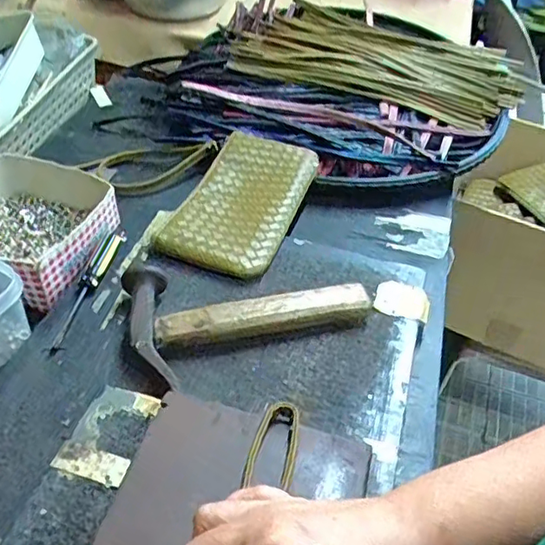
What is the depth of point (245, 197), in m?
0.577
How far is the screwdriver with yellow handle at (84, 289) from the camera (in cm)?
50.6
